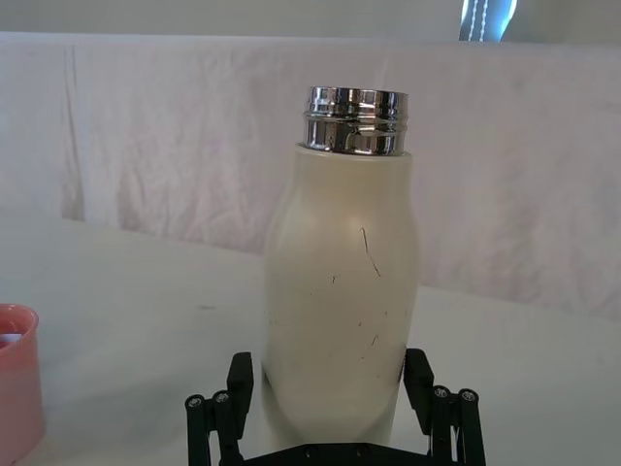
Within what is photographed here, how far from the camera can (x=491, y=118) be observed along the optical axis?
1.583ft

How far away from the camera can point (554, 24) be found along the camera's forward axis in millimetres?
633

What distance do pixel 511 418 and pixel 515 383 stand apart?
0.047 meters

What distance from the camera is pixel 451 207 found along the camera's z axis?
52.7 centimetres

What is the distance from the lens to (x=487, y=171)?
1.643ft

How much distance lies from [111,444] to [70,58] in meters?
0.652

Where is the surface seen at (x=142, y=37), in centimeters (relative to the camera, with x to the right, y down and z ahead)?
(-27.1, -31.9, 59.9)

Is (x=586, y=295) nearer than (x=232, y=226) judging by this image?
Yes

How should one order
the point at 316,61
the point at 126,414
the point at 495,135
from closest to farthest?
the point at 126,414 → the point at 495,135 → the point at 316,61

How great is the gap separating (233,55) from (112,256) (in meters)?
0.339

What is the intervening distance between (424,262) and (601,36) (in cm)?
49.0

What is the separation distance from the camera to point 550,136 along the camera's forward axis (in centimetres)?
46.9

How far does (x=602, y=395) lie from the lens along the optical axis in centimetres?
32.5

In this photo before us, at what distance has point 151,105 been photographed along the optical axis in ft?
2.036

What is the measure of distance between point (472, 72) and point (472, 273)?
26.9 centimetres

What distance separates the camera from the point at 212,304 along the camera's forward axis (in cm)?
43.3

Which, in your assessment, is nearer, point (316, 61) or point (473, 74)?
point (473, 74)

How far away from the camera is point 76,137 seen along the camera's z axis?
68.4cm

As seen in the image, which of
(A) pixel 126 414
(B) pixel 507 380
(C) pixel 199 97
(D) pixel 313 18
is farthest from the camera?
(D) pixel 313 18

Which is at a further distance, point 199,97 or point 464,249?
point 199,97

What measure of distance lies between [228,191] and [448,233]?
0.348m

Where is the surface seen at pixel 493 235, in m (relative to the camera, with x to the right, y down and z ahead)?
(0.246, -0.005, 0.522)

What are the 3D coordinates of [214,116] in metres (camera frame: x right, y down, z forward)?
(-0.154, -0.192, 0.593)
